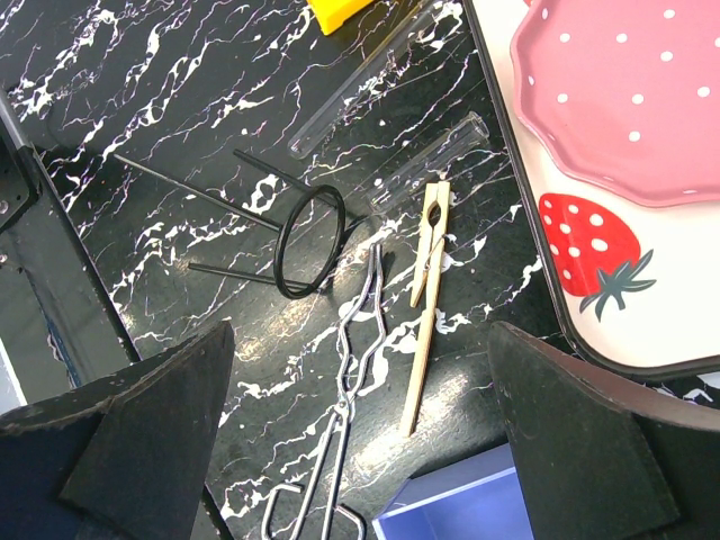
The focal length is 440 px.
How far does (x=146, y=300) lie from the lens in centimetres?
39.3

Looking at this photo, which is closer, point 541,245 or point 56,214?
point 541,245

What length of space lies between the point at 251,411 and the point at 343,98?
0.26m

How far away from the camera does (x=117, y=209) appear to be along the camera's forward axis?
420 mm

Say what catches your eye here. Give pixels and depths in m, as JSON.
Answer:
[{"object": "forceps", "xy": [342, 415], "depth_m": 0.321}]

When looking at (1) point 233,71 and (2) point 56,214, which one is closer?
(1) point 233,71

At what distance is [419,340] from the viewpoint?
303mm

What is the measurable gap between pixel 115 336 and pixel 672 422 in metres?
0.43

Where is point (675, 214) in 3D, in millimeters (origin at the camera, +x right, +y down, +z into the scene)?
(192, -37, 269)

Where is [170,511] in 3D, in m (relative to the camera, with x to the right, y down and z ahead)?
(-0.045, 0.054, 0.100)

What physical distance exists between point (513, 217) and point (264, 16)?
291 millimetres

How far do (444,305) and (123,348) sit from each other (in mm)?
288

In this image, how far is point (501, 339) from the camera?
0.14 m

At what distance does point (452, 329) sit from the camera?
0.31 meters

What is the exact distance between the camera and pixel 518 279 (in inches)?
11.74

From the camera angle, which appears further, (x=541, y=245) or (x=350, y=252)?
(x=350, y=252)

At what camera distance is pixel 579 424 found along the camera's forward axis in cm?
8.6

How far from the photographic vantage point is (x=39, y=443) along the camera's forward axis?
6.1 centimetres
